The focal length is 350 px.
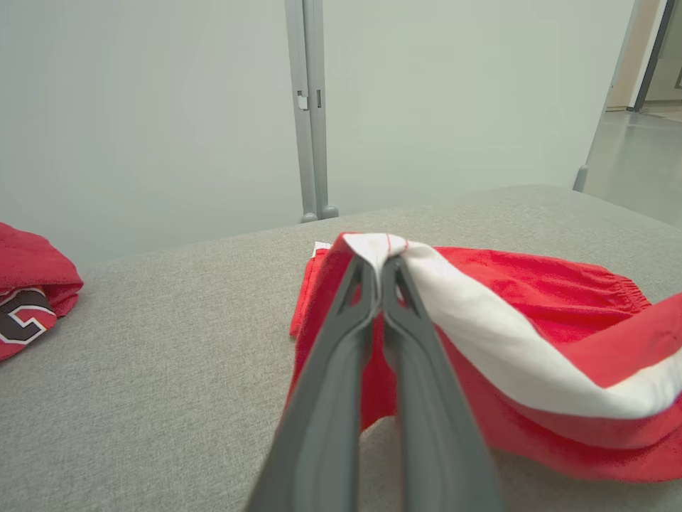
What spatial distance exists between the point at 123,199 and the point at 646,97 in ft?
14.204

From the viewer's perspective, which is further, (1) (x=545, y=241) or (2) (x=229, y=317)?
(1) (x=545, y=241)

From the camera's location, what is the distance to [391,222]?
46.0 centimetres

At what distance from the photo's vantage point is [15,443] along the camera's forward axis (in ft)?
0.681

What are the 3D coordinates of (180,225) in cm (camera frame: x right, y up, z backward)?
(-31.1, 6.1, -68.5)

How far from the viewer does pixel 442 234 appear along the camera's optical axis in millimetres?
425

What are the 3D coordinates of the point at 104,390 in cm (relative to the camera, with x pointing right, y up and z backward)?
(-15.9, -9.0, -23.9)

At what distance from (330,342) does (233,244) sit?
37.7 centimetres

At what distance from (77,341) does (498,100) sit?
3.060 feet

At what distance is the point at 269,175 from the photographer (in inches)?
27.63

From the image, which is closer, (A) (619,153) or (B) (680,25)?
(A) (619,153)

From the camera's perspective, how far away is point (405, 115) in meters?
0.757

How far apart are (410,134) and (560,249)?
19.23 inches

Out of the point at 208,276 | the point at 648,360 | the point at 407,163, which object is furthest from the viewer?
the point at 407,163

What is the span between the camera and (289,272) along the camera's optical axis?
1.158ft

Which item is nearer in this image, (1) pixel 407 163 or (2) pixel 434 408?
(2) pixel 434 408

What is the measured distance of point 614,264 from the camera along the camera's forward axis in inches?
14.39

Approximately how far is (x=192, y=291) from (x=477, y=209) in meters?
0.392

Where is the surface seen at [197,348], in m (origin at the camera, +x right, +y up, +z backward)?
(-0.108, -0.070, -0.267)

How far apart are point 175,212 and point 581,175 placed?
1.184 metres

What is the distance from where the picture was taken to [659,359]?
6.68 inches

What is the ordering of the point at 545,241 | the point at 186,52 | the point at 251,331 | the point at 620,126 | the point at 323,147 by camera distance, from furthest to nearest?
the point at 620,126, the point at 323,147, the point at 186,52, the point at 545,241, the point at 251,331

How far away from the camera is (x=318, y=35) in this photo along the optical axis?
2.030ft
